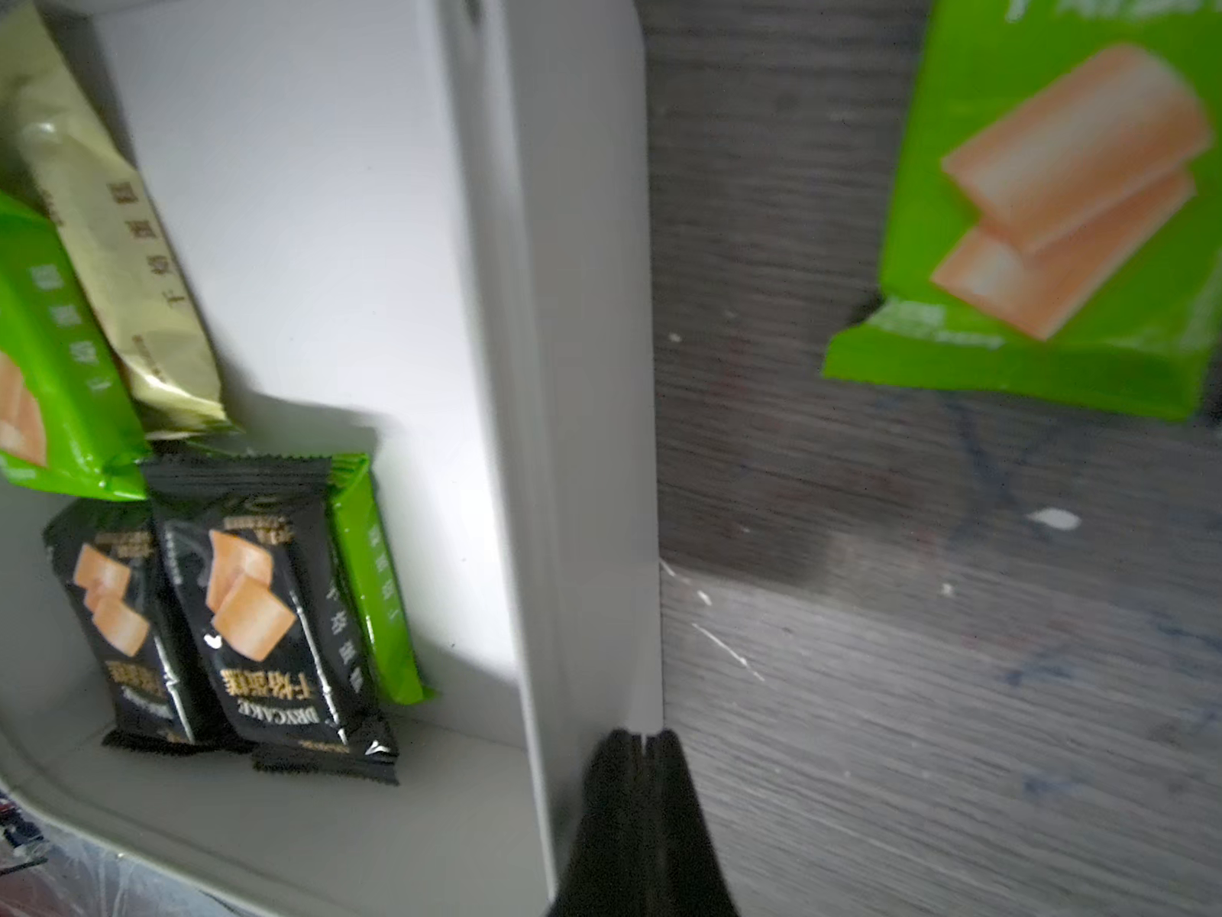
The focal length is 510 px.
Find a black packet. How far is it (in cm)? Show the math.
Position in the image: (244, 533)
Edge pixels: (234, 458), (306, 771)
Span in the image = √((306 − 234)² + (771 − 458)²) = 321 px
Real span ≈ 8.7 cm
Depth = focal length × real span / span in the image = 510 × 8.7 / 321 = 13.8 cm
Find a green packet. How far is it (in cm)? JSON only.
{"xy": [1104, 128], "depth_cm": 6.4}
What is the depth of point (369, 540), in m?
0.138
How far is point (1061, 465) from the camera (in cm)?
9.2
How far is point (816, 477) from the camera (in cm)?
10.6
